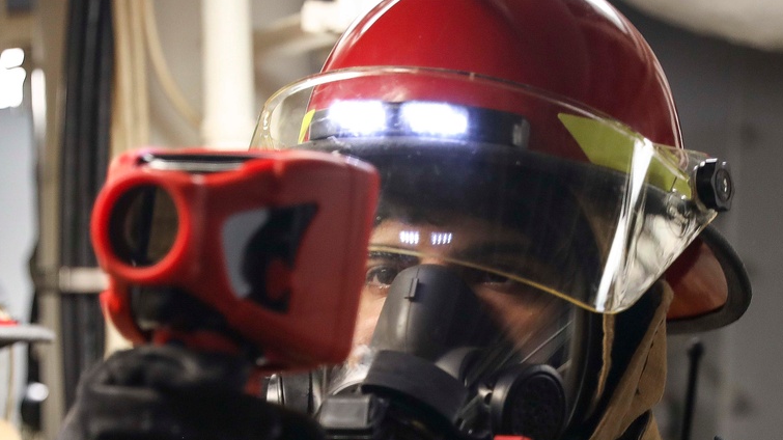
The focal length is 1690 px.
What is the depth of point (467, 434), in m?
1.07
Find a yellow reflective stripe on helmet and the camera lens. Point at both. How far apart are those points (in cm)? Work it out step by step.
Yellow reflective stripe on helmet: at (623, 153), depth ≈ 115.7 cm
Camera lens: at (143, 225), depth ≈ 87.0 cm
Difference across the image ≈ 30.5 cm
Depth difference = 115.7 - 87.0 = 28.7 cm
Straight-line distance = √(difference across the image² + depth difference²) = √(30.5² + 28.7²) = 41.9 cm
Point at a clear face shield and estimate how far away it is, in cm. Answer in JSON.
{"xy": [494, 234], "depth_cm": 115.5}
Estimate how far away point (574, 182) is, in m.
1.15
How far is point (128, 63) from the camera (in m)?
2.17
